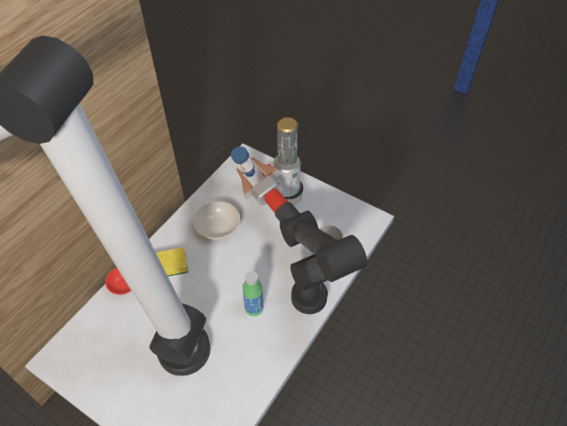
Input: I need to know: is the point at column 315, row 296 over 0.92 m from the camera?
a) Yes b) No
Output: a
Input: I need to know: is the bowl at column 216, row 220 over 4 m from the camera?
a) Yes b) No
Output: b
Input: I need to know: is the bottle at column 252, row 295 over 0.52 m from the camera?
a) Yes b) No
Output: a
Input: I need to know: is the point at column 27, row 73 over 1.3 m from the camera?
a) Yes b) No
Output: b
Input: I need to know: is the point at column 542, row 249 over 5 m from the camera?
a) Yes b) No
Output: b
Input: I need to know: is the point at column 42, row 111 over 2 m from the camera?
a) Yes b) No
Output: b
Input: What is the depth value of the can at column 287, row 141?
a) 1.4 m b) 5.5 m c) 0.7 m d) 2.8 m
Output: a
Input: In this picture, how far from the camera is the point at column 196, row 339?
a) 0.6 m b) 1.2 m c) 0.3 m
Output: b
